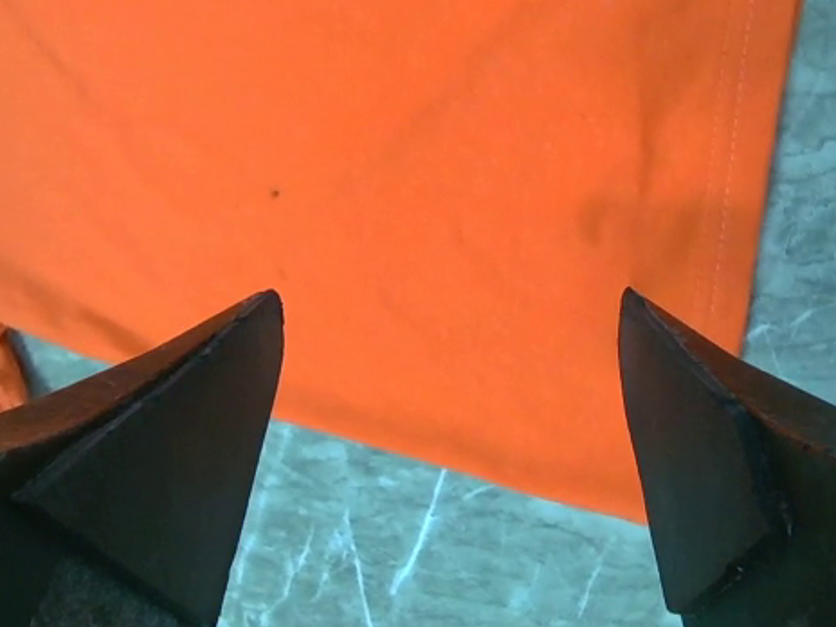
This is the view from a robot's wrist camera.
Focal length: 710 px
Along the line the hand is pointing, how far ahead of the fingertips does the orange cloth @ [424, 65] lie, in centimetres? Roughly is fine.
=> 13
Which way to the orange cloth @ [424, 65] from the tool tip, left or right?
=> left
